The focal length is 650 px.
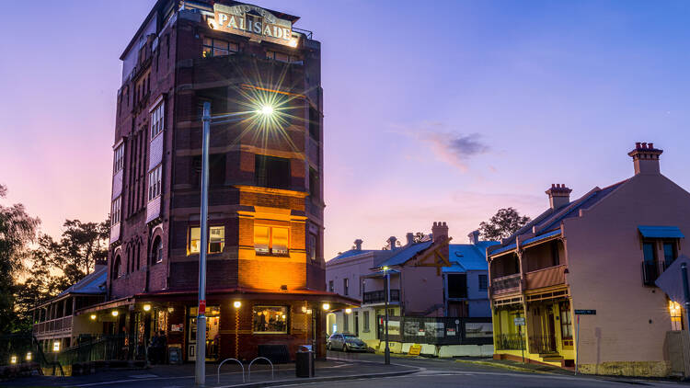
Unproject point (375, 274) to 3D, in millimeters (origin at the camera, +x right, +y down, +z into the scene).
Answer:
(2715, 7092, 57344)

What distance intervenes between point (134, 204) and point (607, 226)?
2638cm

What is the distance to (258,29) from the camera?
36.9m

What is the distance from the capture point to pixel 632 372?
30109 millimetres

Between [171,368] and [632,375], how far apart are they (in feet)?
68.2

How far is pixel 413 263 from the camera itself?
178ft

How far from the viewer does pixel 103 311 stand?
3731 cm

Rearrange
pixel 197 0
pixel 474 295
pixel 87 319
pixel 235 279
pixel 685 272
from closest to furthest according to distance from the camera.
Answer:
pixel 685 272 → pixel 235 279 → pixel 197 0 → pixel 87 319 → pixel 474 295

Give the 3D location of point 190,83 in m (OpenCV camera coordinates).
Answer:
(-8.00, -5.75, 33.78)

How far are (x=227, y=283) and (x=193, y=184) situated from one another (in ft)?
18.0

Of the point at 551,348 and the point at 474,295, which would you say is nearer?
the point at 551,348

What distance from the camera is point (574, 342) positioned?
29.8 meters

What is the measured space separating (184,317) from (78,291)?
57.7ft

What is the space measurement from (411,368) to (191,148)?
15.3 metres

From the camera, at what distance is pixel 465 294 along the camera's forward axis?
5522 cm

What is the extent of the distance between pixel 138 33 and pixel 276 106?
14736 mm

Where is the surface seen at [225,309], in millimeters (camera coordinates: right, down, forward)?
(-5534, 5363, 30234)

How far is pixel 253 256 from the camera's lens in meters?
31.5

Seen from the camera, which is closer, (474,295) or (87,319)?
(87,319)

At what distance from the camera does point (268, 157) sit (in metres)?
33.4

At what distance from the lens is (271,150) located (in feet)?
109

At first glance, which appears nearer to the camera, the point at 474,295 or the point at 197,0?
the point at 197,0

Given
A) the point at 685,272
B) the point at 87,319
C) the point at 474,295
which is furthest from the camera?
the point at 474,295
